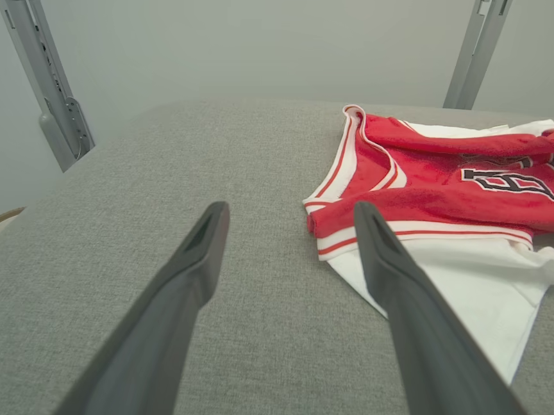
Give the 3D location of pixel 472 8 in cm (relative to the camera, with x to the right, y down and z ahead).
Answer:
(40.7, -41.6, 61.3)

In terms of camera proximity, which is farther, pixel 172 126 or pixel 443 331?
pixel 172 126

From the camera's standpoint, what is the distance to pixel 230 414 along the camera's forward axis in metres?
0.167

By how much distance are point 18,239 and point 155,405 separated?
278 mm

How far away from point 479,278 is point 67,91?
97.4 centimetres

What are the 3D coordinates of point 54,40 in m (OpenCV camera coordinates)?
(-0.539, -0.406, 0.727)

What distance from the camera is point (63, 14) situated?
0.688 m

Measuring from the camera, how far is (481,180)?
0.851 feet

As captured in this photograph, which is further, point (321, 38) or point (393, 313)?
point (321, 38)

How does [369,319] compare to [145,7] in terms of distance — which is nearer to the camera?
[369,319]

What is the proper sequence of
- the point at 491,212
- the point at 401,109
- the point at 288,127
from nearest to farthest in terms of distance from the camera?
the point at 491,212 < the point at 288,127 < the point at 401,109

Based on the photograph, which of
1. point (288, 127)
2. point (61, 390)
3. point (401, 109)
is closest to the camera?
point (61, 390)

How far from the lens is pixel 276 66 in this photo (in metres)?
0.727

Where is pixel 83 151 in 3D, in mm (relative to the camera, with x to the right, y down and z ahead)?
(-546, -159, 877)

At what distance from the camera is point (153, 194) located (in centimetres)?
28.9

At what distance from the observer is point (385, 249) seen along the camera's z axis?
3.29 inches

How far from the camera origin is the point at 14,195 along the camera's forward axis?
2.080 feet

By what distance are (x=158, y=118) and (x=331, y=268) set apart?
1.131ft

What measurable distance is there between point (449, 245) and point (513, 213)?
5.7 centimetres

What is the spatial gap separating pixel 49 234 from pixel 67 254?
0.123ft

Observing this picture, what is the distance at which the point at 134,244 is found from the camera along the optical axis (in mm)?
243

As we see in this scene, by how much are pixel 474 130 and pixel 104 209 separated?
0.421m

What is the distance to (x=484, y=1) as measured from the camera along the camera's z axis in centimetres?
60.5
